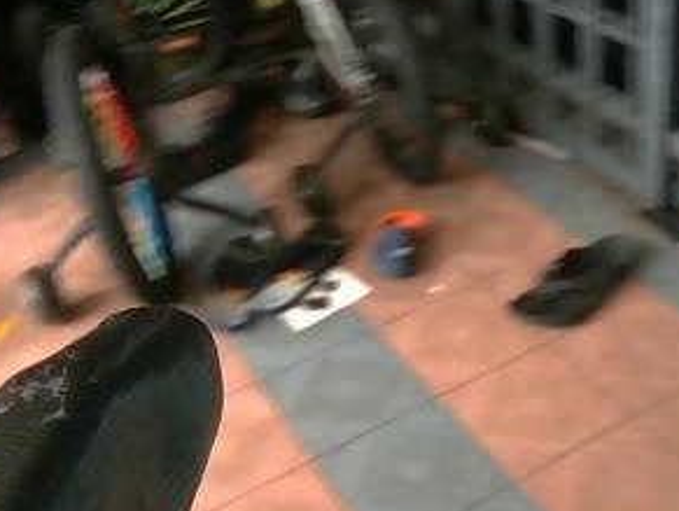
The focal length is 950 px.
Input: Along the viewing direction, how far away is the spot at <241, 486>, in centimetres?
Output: Somewhere near 123.2 cm.
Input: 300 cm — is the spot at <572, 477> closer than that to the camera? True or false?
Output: true
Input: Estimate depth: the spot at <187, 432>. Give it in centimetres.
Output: Looks like 9.2 cm.
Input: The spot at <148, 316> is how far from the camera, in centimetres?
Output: About 11.5 cm.
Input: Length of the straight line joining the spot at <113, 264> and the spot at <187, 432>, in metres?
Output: It's about 1.306 m.
